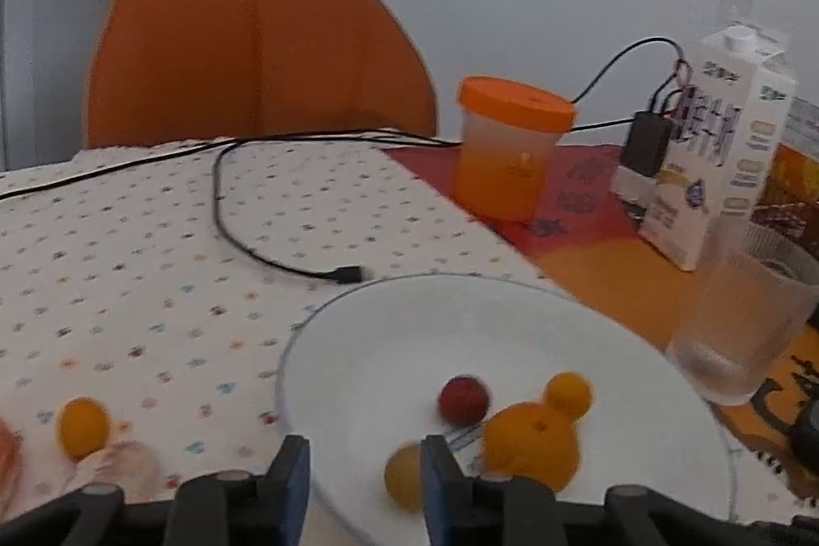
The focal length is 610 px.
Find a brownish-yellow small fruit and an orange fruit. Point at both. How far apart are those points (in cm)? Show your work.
Brownish-yellow small fruit: pixel (400, 462), depth: about 23.1 cm
Orange fruit: pixel (80, 425), depth: about 22.8 cm
Difference in the image plane: about 13.1 cm
Depth difference = 23.1 - 22.8 = 0.3 cm
Straight-line distance = sqrt(difference in the image plane^2 + depth difference^2) = sqrt(13.1^2 + 0.3^2) = 13.1 cm
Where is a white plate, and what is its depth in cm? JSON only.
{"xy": [364, 370], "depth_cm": 28.6}
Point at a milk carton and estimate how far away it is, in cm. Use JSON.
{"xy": [730, 117], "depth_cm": 42.7}
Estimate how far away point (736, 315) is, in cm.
31.3
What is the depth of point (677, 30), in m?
0.755
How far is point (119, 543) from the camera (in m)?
0.085
